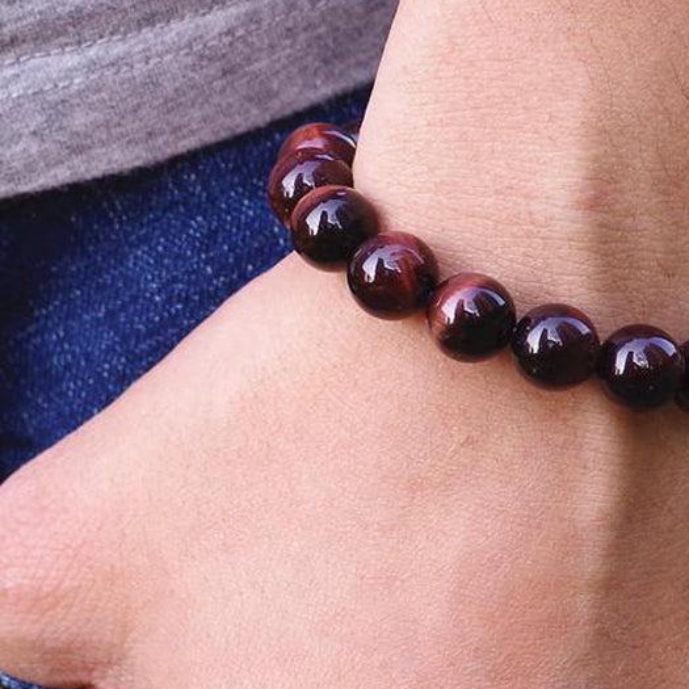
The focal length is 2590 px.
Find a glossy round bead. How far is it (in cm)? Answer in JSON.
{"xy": [470, 316], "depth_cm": 30.0}
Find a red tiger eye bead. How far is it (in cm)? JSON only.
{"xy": [393, 274], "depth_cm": 30.2}
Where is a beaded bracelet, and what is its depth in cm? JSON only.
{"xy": [566, 328], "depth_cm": 30.3}
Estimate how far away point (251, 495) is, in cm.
30.9
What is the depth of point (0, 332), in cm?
34.3
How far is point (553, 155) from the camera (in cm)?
30.8
